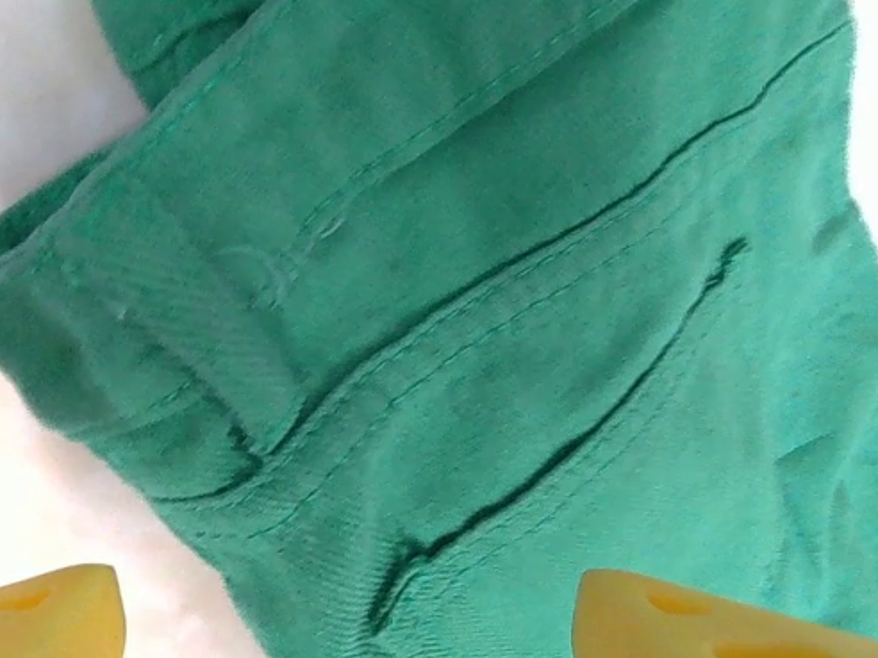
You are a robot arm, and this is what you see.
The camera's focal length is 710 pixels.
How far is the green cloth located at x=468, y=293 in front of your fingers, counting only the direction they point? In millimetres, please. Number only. 61
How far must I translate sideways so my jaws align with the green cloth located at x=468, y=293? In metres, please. 0.023 right
